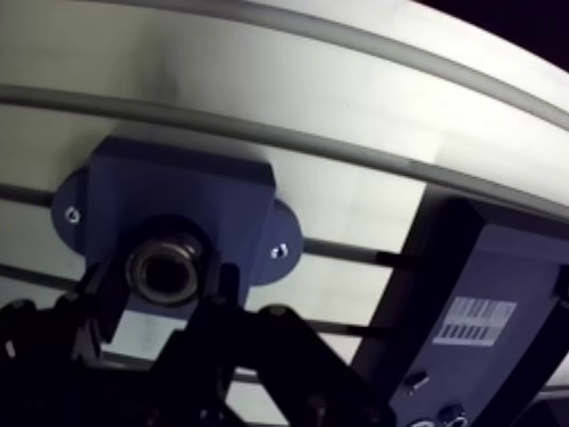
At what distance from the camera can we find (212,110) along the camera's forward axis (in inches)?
7.03

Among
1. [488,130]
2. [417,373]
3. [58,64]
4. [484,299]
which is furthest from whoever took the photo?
[417,373]

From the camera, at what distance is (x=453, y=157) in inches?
7.83

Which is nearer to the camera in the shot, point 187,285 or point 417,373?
point 187,285

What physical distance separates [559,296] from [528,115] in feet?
0.410

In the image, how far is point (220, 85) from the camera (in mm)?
174

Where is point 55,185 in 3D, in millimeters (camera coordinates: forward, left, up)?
(186, 108, 14)

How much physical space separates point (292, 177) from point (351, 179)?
2.8 centimetres

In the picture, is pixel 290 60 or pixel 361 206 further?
pixel 361 206

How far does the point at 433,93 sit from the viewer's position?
0.184 m

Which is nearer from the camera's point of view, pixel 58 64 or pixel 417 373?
pixel 58 64

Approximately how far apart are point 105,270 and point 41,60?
0.097 metres

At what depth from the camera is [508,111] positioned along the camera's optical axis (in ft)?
0.625

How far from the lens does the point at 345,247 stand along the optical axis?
0.743 ft

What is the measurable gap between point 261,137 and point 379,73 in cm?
6.0

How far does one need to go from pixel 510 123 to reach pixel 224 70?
0.140 meters

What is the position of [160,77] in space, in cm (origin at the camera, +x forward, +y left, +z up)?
(17.0, 5.1, 5.7)

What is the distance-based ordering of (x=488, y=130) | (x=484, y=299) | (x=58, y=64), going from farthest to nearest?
(x=484, y=299), (x=488, y=130), (x=58, y=64)

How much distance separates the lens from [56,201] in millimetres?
178

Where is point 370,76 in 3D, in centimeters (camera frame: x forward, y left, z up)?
(17.8, -3.8, 5.8)

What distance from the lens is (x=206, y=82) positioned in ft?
0.567

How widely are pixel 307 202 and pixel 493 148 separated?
9.9cm

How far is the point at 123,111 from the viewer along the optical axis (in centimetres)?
17.9
